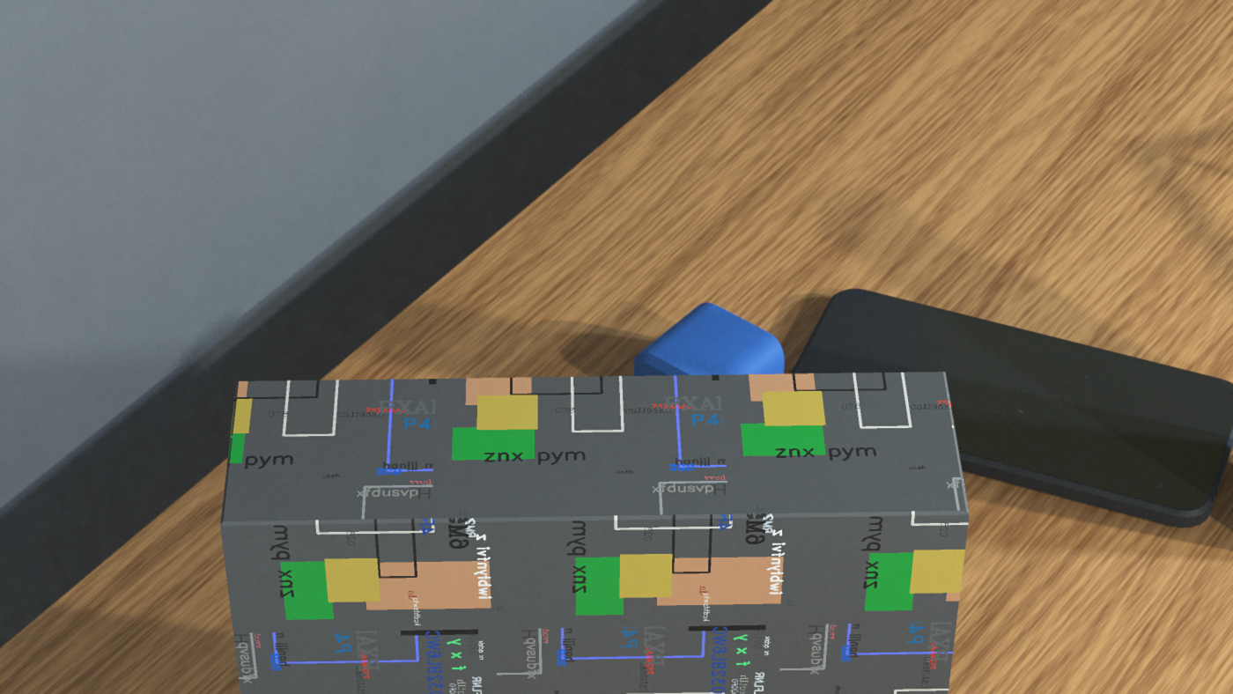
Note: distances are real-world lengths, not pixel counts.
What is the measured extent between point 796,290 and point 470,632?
1.066 feet

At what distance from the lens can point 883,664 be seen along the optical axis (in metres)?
0.801

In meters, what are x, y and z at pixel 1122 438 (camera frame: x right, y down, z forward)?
(0.178, 0.032, 1.005)

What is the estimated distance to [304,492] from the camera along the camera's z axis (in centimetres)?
76.8

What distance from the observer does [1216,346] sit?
1055mm

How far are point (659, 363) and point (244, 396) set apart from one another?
243 mm

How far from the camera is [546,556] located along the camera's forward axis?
0.770 metres

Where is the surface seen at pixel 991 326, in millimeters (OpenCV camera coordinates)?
(138, -8, 1050)

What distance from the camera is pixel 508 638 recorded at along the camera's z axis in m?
0.791

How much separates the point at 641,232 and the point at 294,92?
14.3 cm

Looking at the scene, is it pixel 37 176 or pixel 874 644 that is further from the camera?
pixel 37 176

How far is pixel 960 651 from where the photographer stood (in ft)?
3.081

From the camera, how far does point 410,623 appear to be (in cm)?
78.6

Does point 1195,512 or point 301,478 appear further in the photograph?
point 1195,512

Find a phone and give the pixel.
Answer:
(1046, 405)

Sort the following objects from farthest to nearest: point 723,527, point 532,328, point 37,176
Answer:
point 532,328 > point 37,176 > point 723,527

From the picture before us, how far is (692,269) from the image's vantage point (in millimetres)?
1087

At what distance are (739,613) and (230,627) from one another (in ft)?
0.748
